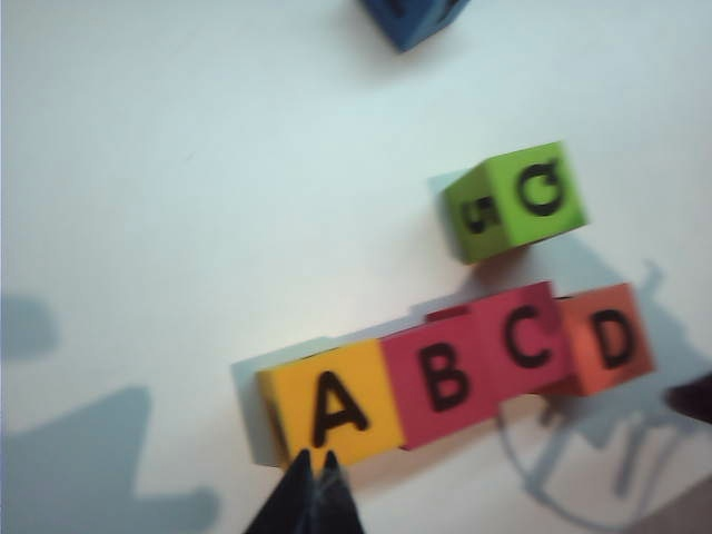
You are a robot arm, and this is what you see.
How wide does the hand have to open to take the lime-green block at (514, 201), in centimetres? Number only.
4.9

real length of the lime-green block at (514, 201), in centimetres? Number only.
7.6

How far is the blue block at (411, 17) from me, looking through this camera, in centimetres? Number only.
29.1

Report the depth value at the lime-green block at (514, 201). In centimetres, please. Number only.
26.7

